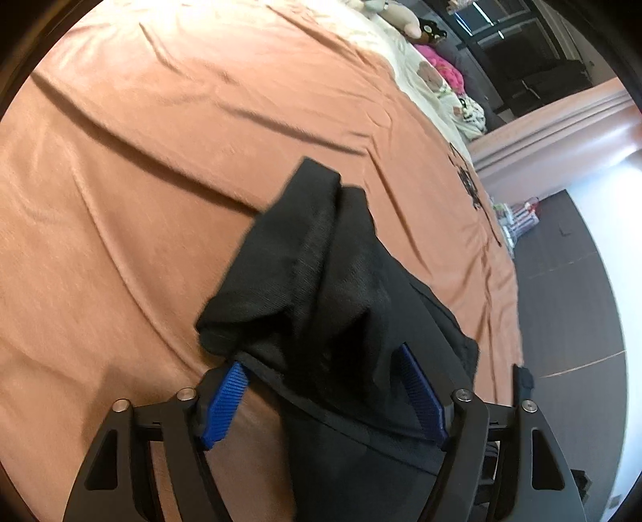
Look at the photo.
**Question:** Looking at this photo, what's the depth of the surface at 351,458 (cm)? No need to be exact.
**Answer:** The camera is 9 cm from the surface at 351,458.

**Question:** Tell me the distance from the viewpoint to the surface at 128,219. (Unit: cm) No need to be exact.
**Answer:** The surface at 128,219 sits about 9 cm away.

**Question:** Where in the image can you see the black pants?
**Answer:** 332,304

